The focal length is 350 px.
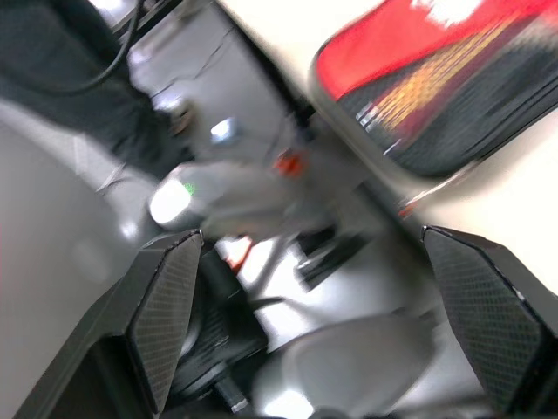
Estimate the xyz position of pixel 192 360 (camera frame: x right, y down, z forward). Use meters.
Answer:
(-0.064, 0.119, 0.267)

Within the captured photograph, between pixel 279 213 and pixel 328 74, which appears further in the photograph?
pixel 279 213

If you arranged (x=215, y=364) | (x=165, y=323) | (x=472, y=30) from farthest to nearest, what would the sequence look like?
1. (x=215, y=364)
2. (x=472, y=30)
3. (x=165, y=323)

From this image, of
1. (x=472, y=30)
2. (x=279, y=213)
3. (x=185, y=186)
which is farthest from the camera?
(x=279, y=213)

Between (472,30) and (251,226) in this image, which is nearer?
(472,30)

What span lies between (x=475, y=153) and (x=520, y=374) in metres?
0.14

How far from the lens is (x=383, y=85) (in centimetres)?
20.7

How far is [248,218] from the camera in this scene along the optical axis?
44.0 cm

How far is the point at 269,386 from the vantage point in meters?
0.28

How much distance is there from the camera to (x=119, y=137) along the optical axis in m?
0.84

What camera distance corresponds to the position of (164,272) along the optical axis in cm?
7.5

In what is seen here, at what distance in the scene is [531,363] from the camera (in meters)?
0.06

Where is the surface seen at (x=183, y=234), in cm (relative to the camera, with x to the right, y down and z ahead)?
(-2.6, 0.7, 9.7)

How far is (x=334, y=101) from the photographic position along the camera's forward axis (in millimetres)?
222

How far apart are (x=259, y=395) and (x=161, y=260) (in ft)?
0.81

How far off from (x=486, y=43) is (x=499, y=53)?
0.01 meters

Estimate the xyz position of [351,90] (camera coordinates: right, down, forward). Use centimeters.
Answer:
(4.9, -7.6, 21.5)

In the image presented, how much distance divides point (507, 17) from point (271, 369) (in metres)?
0.30

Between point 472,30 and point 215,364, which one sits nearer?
point 472,30

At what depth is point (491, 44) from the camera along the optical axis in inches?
7.32

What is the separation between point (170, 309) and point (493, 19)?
0.743ft

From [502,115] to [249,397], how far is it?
0.27m

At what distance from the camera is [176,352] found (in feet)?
0.28
